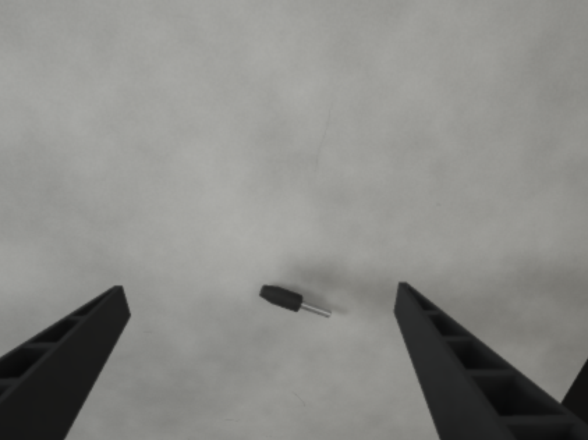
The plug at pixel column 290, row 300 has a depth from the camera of 5.9 inches.
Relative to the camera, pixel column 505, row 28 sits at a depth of 4.5 inches.
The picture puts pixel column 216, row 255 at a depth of 5.8 inches.
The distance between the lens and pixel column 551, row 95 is 4.9 inches.
